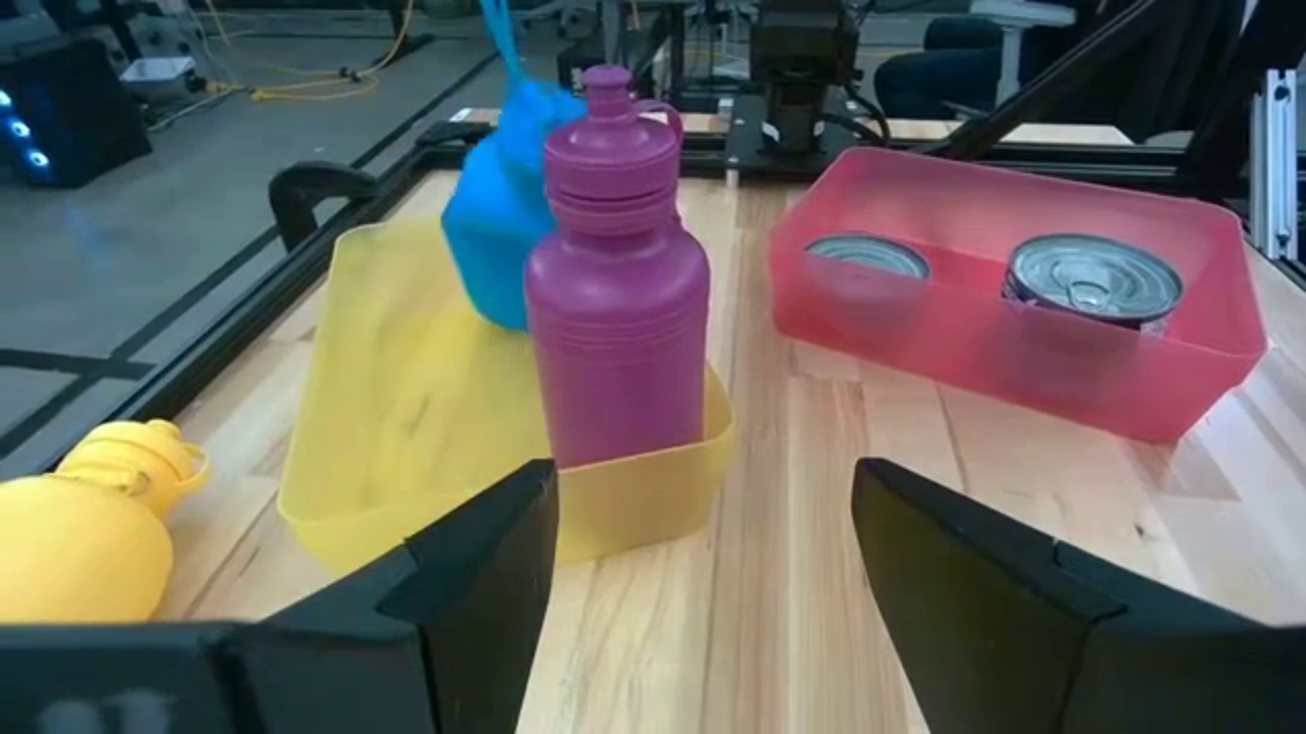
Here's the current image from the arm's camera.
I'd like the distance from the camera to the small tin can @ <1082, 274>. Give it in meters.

0.369 m

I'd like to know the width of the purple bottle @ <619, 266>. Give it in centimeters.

6.8 cm

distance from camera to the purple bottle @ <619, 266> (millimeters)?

235 mm

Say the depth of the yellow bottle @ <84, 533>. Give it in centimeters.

25.6 cm

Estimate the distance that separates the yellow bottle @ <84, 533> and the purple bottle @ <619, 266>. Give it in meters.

0.235 m

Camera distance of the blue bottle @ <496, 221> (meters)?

0.355 m

